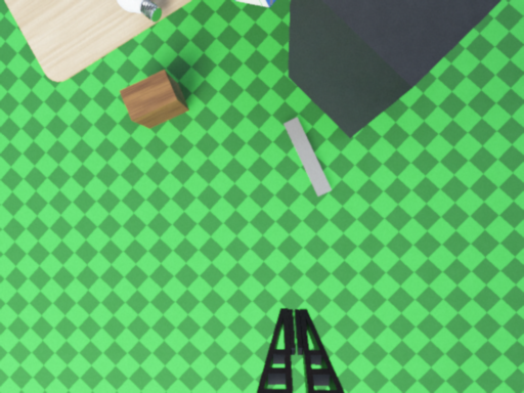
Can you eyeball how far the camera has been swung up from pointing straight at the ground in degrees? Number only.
4
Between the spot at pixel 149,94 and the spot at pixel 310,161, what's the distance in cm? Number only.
15
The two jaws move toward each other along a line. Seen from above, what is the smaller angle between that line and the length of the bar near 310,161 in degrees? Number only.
64
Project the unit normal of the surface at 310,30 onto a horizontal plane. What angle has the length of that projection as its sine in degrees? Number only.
90
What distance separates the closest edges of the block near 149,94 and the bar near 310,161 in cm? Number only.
9
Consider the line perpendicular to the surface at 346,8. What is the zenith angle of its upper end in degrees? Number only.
0
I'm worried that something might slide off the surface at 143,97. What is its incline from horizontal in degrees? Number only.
0
